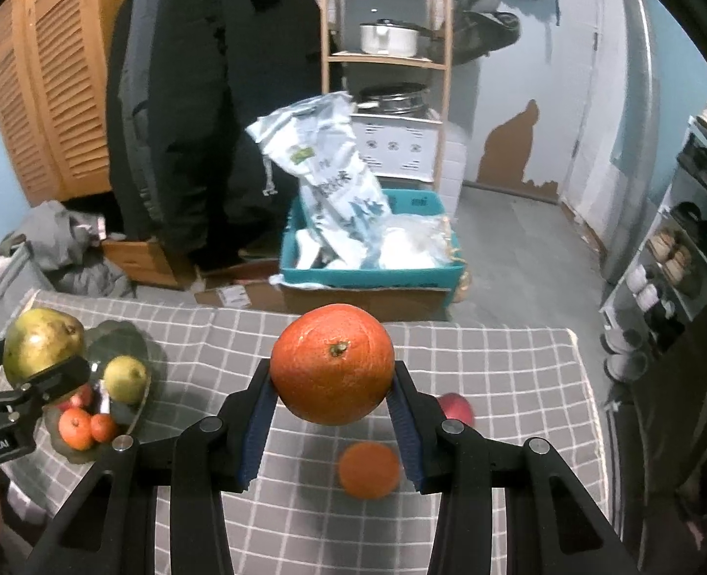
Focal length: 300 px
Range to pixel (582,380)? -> Pixel (582,380) appears at a camera distance of 33.8 centimeters.
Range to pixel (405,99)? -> Pixel (405,99) appears at a camera distance of 68.4 centimeters.
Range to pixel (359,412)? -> Pixel (359,412) appears at a camera distance of 9.6 centimeters.
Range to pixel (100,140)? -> Pixel (100,140) appears at a camera distance of 52.2 centimeters.
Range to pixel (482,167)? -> Pixel (482,167) appears at a camera distance of 145.3 centimeters.
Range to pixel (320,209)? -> Pixel (320,209) appears at a camera distance of 57.4 centimeters.
